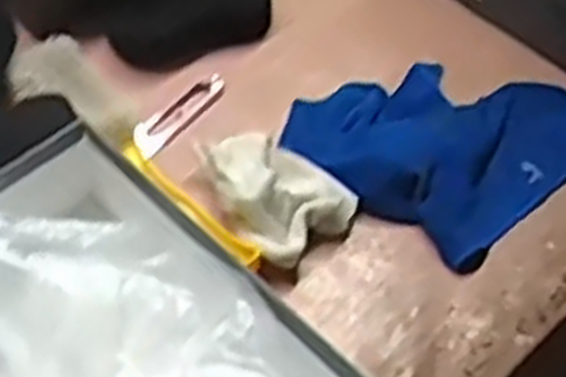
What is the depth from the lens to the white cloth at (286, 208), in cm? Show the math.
Edge pixels: (196, 145), (298, 261)
Actual size parallel to the image plane ≈ 10.1 cm
Apparent size = √((298 − 196)² + (261 − 145)²) = 154 px
Focal length ≈ 1080 px
Depth = focal length × actual size ÷ apparent size = 1080 × 10.1 ÷ 154 = 70.8 cm
